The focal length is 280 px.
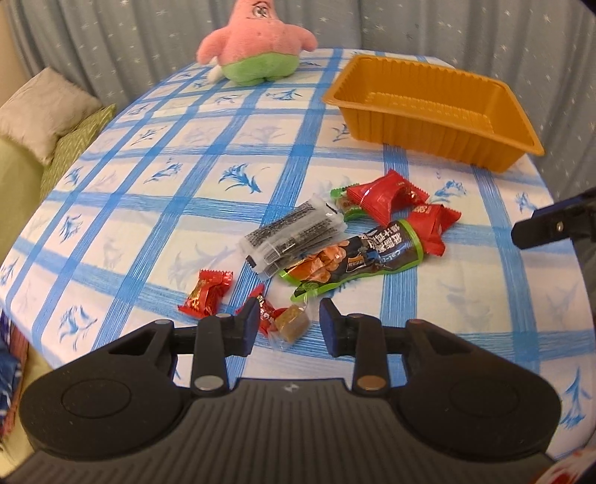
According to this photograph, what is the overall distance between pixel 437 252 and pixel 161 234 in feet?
0.876

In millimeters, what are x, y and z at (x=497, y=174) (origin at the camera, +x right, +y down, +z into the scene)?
(262, -78, 274)

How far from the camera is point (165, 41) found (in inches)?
29.22

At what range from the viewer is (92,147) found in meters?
0.456

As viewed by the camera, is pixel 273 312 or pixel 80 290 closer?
pixel 273 312

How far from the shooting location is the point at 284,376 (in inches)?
6.86

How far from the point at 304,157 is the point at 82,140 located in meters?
0.904

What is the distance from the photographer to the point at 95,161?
0.413 metres

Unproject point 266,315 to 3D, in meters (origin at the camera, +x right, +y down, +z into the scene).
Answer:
(-0.016, 0.055, 0.186)

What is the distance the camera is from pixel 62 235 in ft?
0.975

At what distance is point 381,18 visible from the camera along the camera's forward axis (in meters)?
0.609

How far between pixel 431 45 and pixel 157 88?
79.5cm

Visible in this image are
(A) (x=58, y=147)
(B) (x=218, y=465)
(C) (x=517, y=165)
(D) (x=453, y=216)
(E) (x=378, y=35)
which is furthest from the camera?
(A) (x=58, y=147)

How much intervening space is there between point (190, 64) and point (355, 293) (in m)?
0.882

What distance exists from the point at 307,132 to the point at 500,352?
34.1 cm

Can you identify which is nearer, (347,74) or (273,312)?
(273,312)

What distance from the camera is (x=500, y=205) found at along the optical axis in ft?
0.799

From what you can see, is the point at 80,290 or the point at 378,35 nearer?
the point at 80,290

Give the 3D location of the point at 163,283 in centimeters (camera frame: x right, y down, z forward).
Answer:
(-11.7, 4.4, 23.5)

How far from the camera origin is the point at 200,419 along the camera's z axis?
0.047 metres

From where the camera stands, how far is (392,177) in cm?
24.3

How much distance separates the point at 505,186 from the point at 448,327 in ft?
0.683

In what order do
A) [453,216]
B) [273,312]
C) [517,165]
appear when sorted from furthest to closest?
[517,165] → [453,216] → [273,312]
